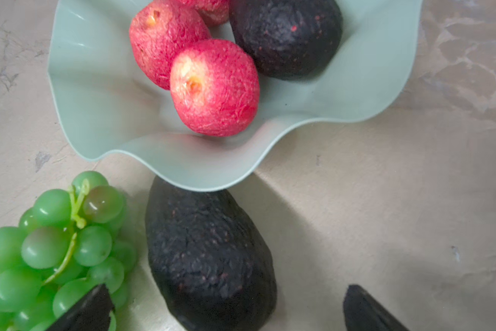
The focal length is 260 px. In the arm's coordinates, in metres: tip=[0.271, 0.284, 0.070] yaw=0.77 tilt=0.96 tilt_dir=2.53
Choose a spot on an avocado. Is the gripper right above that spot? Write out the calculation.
Avocado: at (209, 267)
Where the gripper would land: (228, 303)
Gap right in the image ~ -0.007 m
Gap up in the image ~ 0.013 m
Image right, in the arm's axes = (cos(yaw), sin(yaw)) = (cos(0.77), sin(0.77)) = (0.718, 0.696)
Image up, in the arm's axes = (-sin(yaw), cos(yaw)) = (-0.696, 0.718)
Move = gap right * image right + gap up * image up = -0.007 * (0.718, 0.696) + 0.013 * (-0.696, 0.718) = (-0.014, 0.004) m
Goal = tip + move = (0.271, 0.284) + (-0.014, 0.004) = (0.257, 0.288) m
Length of the move = sqrt((-0.014)**2 + 0.004**2) = 0.015 m
Lined up (within 0.02 m)? 0.015 < 0.02, so yes
